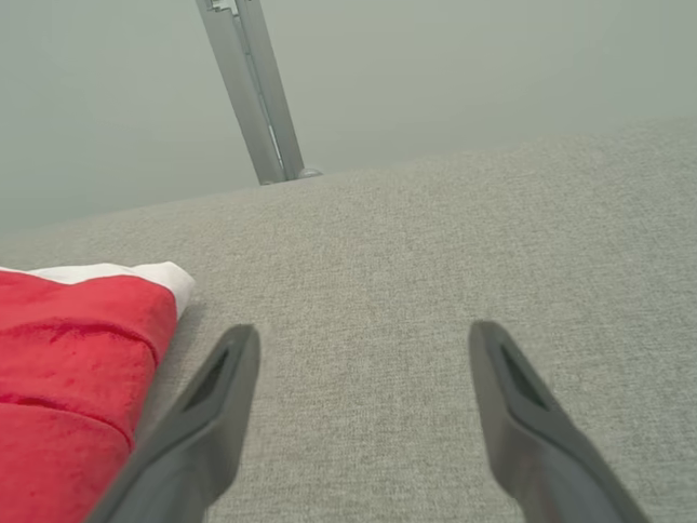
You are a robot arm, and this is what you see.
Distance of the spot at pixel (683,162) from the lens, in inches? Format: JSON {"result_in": 13}
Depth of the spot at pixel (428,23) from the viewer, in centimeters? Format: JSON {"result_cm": 68}
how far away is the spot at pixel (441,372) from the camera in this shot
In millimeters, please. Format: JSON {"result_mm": 223}
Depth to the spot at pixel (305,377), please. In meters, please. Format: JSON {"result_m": 0.23}
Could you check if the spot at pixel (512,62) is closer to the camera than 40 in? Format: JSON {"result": true}
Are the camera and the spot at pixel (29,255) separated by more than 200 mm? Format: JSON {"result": true}
